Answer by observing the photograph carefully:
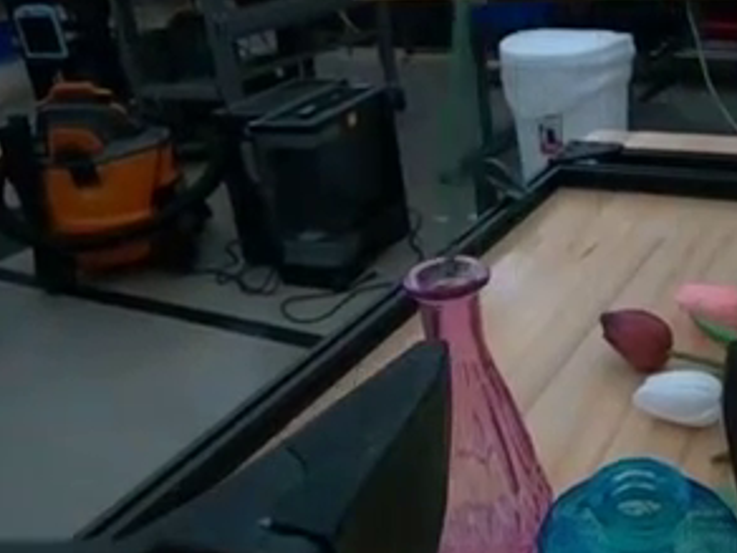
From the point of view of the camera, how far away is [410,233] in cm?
284.5

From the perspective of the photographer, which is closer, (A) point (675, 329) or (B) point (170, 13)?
(A) point (675, 329)

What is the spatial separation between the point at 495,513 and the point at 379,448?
0.296 meters

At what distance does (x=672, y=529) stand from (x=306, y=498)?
0.716 ft

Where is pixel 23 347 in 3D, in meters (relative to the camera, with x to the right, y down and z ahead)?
(-0.964, 0.198, 2.565)

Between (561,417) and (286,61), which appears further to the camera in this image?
(286,61)

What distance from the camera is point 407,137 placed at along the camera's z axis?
143.70 inches

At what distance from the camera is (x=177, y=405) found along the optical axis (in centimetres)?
211.1

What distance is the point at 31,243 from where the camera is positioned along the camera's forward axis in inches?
112.16

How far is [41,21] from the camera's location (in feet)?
12.437

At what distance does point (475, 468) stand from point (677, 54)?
3.052m

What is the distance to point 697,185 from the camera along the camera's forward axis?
0.704 metres

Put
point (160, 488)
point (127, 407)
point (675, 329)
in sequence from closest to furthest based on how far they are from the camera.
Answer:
point (160, 488), point (675, 329), point (127, 407)

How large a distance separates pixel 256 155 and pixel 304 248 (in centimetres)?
32.4

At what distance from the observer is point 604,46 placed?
244.7cm

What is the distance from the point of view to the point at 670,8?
2870 mm

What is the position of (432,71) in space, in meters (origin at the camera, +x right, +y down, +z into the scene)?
(0.336, -1.048, 4.168)

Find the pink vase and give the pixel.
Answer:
[468, 435]
